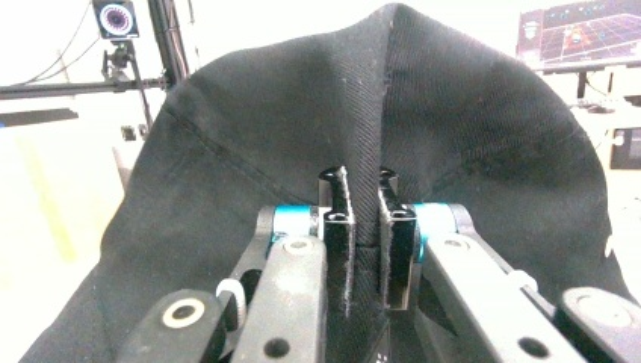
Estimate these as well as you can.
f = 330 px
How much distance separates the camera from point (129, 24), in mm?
It's 1122 mm away.

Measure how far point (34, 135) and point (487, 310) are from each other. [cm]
Estimated: 206.3 cm.

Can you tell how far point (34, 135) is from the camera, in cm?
Depth: 155.6 cm.

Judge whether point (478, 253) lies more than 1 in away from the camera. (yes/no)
yes

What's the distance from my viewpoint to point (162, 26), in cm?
The depth is 128.1 cm.

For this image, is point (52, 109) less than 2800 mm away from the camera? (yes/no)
yes

